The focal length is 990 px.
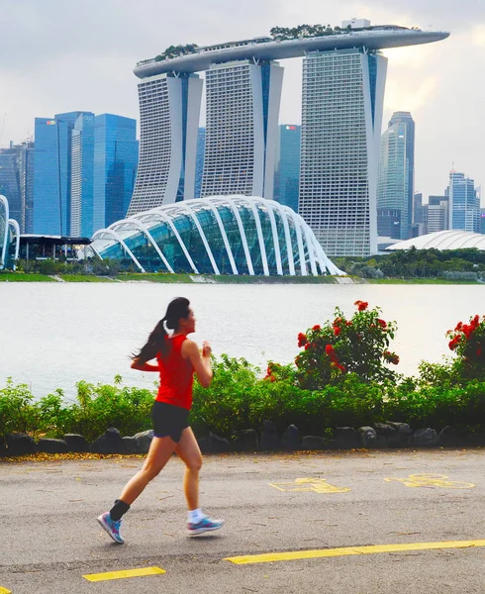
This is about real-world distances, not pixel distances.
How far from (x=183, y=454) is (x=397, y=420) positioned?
6137 mm

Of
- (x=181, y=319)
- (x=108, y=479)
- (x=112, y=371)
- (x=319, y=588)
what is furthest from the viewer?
(x=112, y=371)

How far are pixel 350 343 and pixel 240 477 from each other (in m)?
5.68

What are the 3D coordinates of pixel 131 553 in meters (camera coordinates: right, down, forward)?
(-0.85, 1.96, 7.57)

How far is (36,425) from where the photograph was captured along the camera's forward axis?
1297 centimetres

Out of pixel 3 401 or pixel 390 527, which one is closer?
pixel 390 527

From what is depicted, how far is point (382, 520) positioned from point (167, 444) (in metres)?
2.08

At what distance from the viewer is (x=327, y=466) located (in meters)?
11.6

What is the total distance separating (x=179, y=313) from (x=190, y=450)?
114cm

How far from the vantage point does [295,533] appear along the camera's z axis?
823cm

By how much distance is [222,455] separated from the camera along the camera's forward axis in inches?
488

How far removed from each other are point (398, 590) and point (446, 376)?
966 centimetres

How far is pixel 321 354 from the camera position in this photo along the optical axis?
15758mm

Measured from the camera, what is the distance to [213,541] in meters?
7.98

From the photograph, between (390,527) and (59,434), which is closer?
(390,527)

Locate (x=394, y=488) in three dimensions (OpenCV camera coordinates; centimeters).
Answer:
(156, 197, 1019)

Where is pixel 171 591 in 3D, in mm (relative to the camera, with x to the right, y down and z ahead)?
(-479, 1992, 6707)

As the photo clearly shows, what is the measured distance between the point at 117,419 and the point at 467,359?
622 cm

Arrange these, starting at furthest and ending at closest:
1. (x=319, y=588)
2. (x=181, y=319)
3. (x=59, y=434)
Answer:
(x=59, y=434)
(x=181, y=319)
(x=319, y=588)

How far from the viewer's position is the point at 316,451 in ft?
42.2

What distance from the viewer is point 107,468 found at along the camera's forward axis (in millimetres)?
11289

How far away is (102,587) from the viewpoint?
266 inches

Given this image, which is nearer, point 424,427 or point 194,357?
point 194,357
